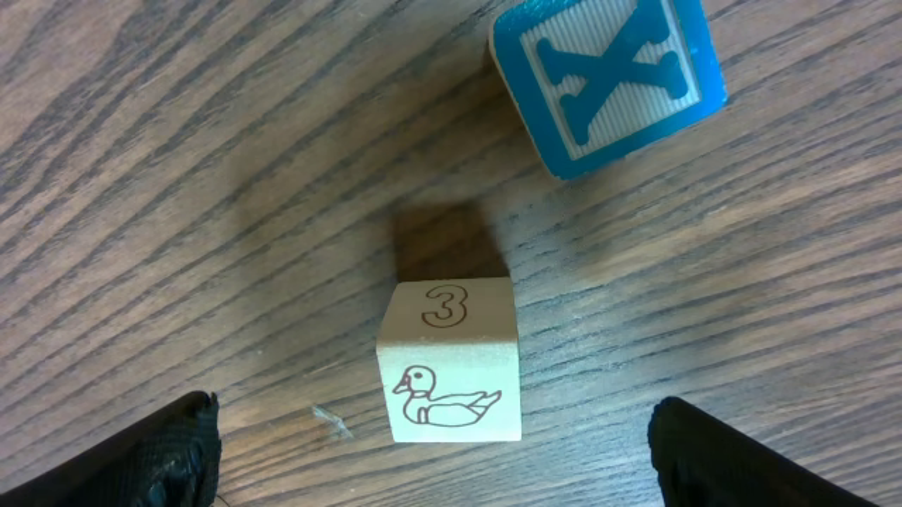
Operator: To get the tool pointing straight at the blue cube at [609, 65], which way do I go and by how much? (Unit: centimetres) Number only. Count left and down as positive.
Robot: [-3, -7]
